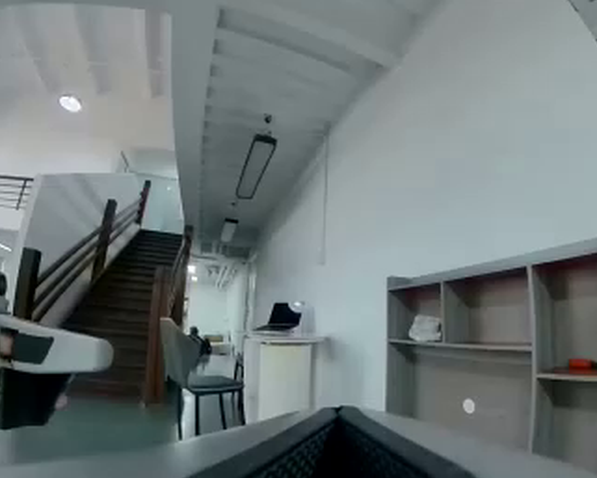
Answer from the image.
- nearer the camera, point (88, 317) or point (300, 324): point (300, 324)
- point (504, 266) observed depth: 0.52 m
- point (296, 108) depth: 1.87 m
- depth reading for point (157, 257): 4.42 m
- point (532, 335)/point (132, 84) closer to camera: point (532, 335)
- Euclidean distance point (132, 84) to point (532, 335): 4.48 m
